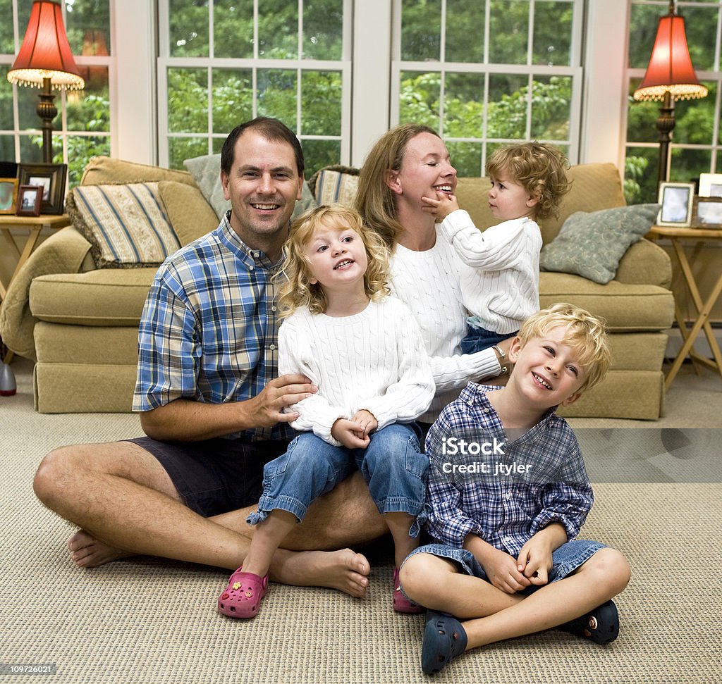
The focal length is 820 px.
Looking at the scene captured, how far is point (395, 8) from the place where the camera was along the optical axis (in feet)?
15.0

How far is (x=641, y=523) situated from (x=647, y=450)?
75 centimetres

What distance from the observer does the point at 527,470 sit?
1756mm

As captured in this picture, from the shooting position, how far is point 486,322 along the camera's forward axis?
210cm

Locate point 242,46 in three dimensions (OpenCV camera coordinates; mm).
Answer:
(-660, -1655, 4594)

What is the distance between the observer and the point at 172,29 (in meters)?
4.58

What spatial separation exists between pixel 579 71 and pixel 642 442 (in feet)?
8.04

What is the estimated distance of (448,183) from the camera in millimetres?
2090

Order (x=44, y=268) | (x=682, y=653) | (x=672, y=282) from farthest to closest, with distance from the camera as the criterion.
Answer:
(x=672, y=282)
(x=44, y=268)
(x=682, y=653)

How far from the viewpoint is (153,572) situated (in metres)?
1.94

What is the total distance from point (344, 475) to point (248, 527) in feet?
0.87

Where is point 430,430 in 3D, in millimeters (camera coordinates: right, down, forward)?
(154, 196, 1818)

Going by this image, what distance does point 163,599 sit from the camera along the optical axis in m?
1.81

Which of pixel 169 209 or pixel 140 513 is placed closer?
pixel 140 513

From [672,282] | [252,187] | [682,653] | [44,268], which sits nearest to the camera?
[682,653]

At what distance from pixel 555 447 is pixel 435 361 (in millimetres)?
394

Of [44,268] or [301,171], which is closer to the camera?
[301,171]

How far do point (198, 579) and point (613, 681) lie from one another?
93 cm

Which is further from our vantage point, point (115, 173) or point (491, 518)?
point (115, 173)

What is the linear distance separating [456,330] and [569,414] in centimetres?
152

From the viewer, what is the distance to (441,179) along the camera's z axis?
207 centimetres

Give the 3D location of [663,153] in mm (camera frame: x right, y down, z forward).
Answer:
(1604, -997, 4355)

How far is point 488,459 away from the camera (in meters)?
1.76
